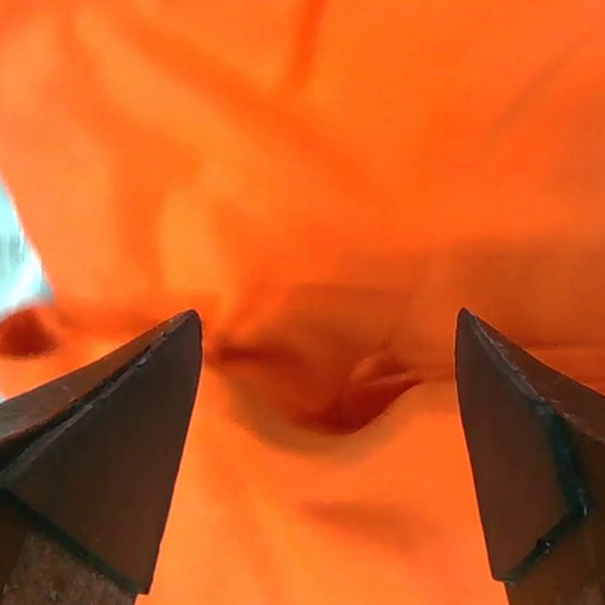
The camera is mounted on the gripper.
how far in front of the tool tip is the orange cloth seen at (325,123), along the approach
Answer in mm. around 65 mm
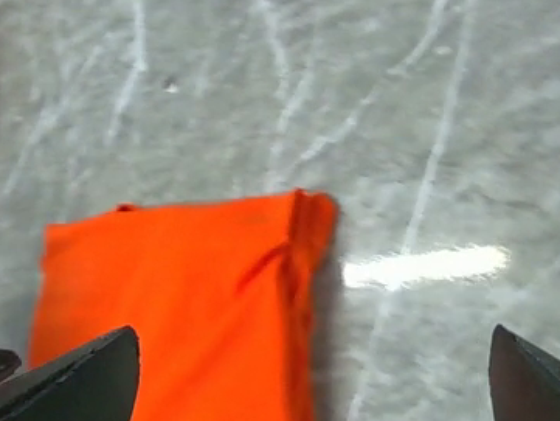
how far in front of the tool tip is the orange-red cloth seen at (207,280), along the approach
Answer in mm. around 153 mm
